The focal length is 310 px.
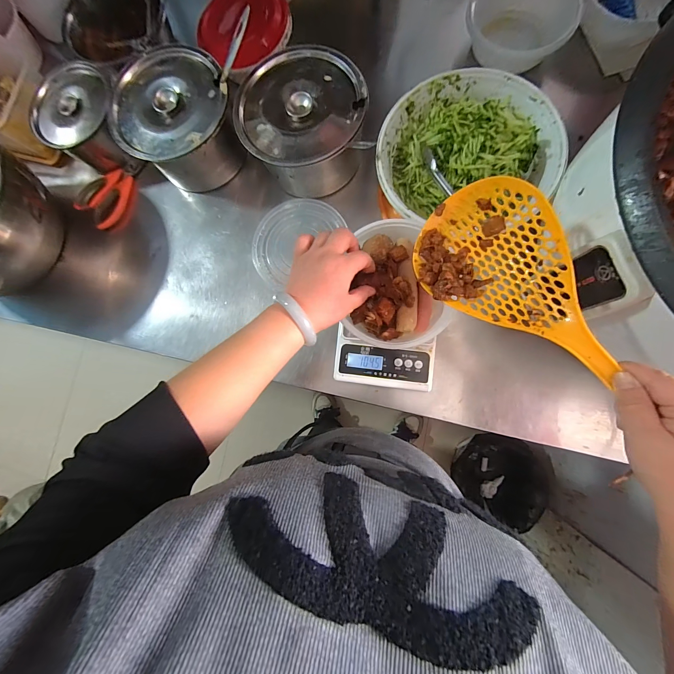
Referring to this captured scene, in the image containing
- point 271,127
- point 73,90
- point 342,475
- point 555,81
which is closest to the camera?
point 342,475

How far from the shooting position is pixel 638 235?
0.832 ft

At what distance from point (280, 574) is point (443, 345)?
407 millimetres

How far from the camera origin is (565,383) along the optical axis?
457 millimetres

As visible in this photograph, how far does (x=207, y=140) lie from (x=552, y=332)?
0.531 meters

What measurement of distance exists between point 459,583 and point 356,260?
0.936 feet

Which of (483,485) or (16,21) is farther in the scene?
(483,485)

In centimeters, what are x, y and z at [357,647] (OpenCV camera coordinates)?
(0.9, 14.4, 14.4)

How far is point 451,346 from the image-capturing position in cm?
49.1

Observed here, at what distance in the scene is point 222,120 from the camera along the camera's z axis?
1.587ft

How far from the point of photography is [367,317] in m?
0.385

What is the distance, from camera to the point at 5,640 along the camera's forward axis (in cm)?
12.8

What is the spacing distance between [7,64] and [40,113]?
0.492 ft

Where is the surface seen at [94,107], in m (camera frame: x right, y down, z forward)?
(-0.414, -0.392, 0.530)

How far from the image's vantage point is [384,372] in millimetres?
480

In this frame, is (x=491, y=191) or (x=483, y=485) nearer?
(x=491, y=191)

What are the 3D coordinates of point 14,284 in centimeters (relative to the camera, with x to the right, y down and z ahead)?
(-57.9, -9.5, 55.9)

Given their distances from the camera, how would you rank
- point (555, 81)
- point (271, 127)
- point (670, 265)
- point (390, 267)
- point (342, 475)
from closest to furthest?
point (342, 475) < point (670, 265) < point (390, 267) < point (271, 127) < point (555, 81)

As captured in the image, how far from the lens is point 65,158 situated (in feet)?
2.075

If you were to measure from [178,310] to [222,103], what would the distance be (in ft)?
1.115

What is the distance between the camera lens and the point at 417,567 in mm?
172

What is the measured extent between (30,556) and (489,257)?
1.474ft

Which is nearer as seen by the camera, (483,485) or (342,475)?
(342,475)
